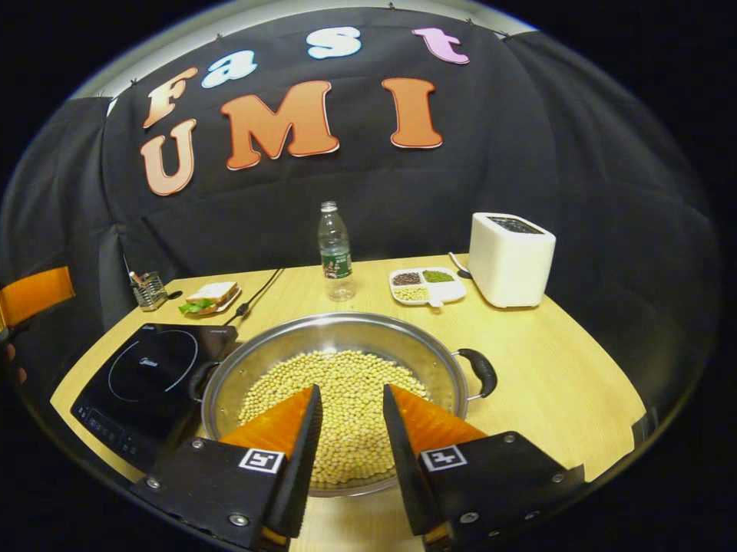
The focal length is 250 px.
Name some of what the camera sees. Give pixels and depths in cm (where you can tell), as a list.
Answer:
- divided dish (425, 284): 52.4 cm
- white toaster (510, 260): 37.3 cm
- sandwich (206, 297): 48.0 cm
- wire holder (149, 290)
- pot (285, 345): 30.9 cm
- induction cooktop (151, 368): 24.6 cm

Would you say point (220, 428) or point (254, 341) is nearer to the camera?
point (220, 428)

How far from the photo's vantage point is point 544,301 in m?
0.428

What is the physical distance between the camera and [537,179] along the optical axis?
65.5cm

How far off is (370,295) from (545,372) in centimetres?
38.9

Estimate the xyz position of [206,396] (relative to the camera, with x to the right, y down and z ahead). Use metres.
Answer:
(-0.167, 0.145, 0.187)

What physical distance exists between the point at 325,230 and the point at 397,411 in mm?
411

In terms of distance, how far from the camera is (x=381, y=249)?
80.1 cm

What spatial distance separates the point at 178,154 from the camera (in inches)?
22.29

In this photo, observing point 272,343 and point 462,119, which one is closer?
point 272,343

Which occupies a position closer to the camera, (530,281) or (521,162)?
(530,281)

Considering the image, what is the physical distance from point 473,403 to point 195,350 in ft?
1.344

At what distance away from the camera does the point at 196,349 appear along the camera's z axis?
303 mm

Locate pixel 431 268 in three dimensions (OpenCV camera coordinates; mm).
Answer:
(159, -21, 602)

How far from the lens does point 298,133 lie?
59.6 centimetres

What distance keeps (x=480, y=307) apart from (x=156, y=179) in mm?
1147

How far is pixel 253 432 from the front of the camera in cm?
8.1

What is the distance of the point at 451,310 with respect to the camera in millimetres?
447
